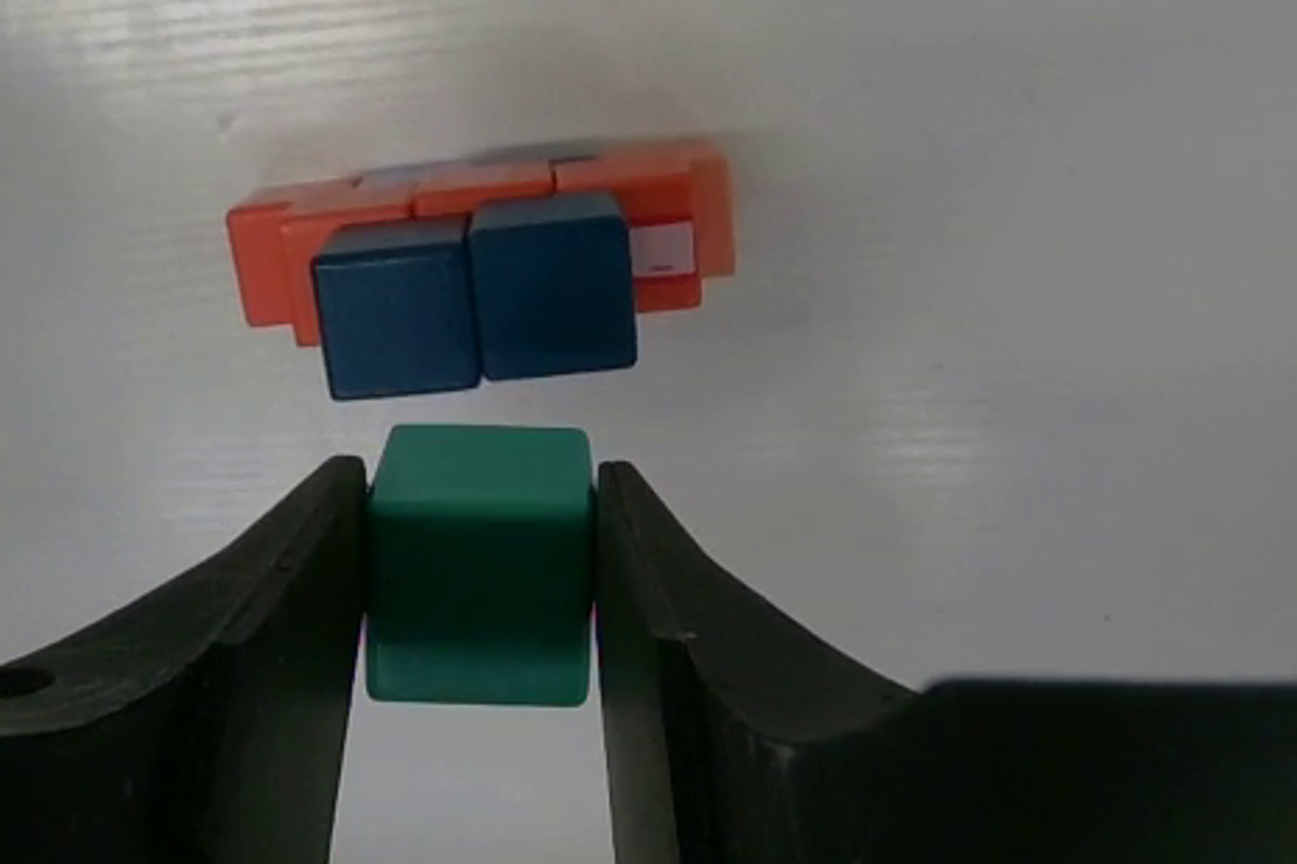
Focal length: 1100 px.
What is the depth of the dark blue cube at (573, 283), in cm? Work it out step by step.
True span ≈ 2.9 cm
Edges: (476, 294), (629, 277)
Span in the image = √((629 - 476)² + (294 - 277)²) = 154 px
Depth = focal length × true span / span in the image = 1100 × 2.9 / 154 = 20.7 cm
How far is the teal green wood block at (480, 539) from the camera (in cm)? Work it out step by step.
True span ≈ 3.7 cm
Edges: (477, 704), (483, 430)
Span in the image = √((483 - 477)² + (704 - 430)²) = 274 px
Depth = focal length × true span / span in the image = 1100 × 3.7 / 274 = 14.9 cm
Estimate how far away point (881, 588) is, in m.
0.324
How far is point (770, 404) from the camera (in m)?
0.307
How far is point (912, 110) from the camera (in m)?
0.281
